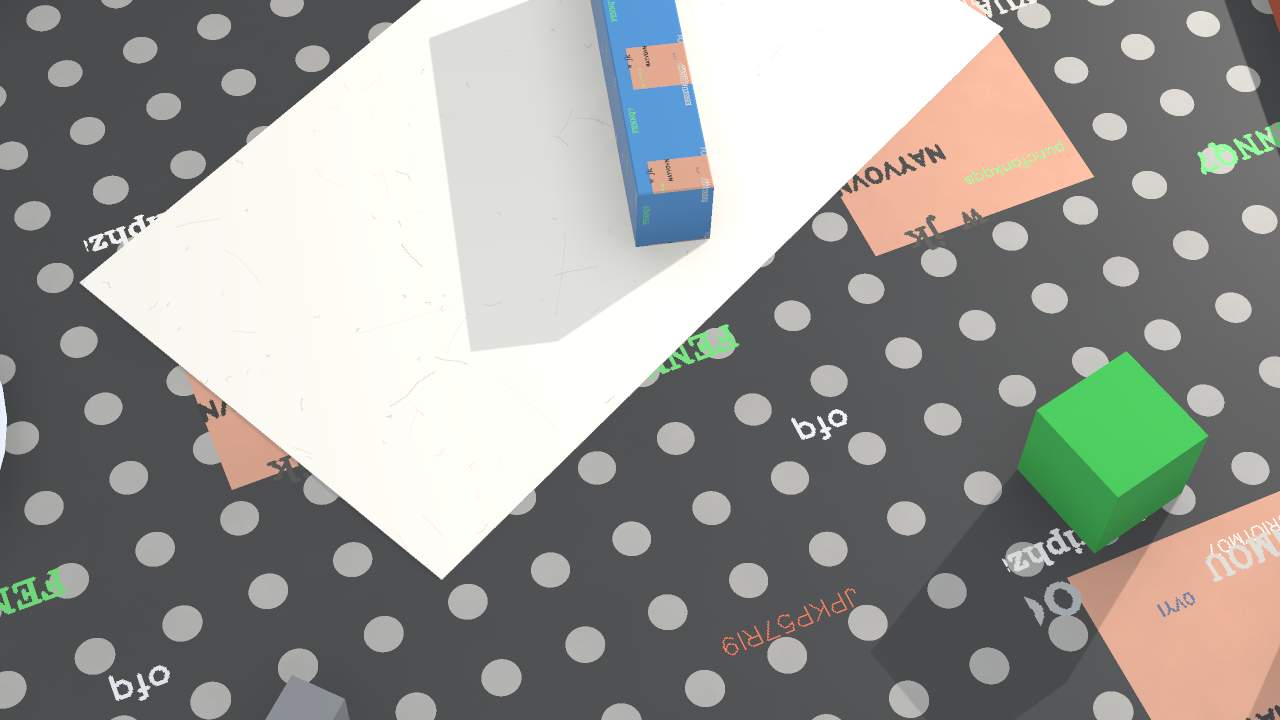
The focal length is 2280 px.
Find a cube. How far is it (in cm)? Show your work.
Position in the image: (1111, 451)
Edge pixels: (1051, 504), (1170, 396)
Apparent size = √((1170 − 1051)² + (504 − 396)²) = 161 px
Actual size ≈ 7.6 cm
Distance from the camera = focal length × actual size ÷ apparent size = 2280 × 7.6 ÷ 161 = 107.6 cm
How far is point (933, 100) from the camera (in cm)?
120.7
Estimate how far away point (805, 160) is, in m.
1.18
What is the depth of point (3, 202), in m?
1.16
